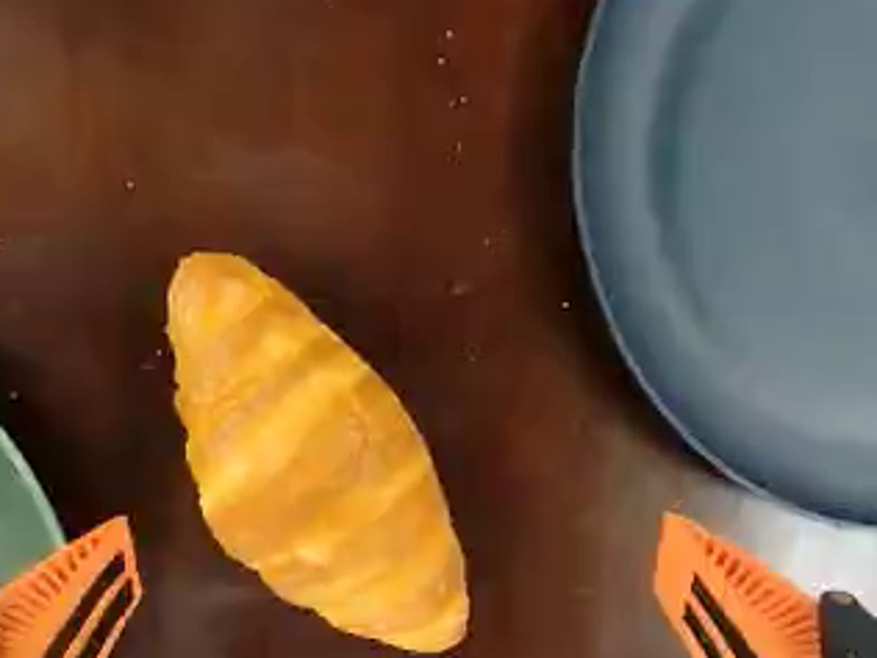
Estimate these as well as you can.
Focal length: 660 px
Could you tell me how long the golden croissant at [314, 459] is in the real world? 12.1 cm end to end.
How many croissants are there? One
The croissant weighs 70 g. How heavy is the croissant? 70 g
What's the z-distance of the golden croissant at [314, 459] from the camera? 18.1 cm.
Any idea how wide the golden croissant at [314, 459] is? Best guess: 6.6 cm.
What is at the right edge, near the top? A blue-grey plate
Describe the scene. A golden croissant lies on a dark brown surface between the two orange fingers of a gripper. A round blue-grey dish is partly visible on the right, and the edge of a green object shows at the lower left. Small light specks are scattered on the surface.
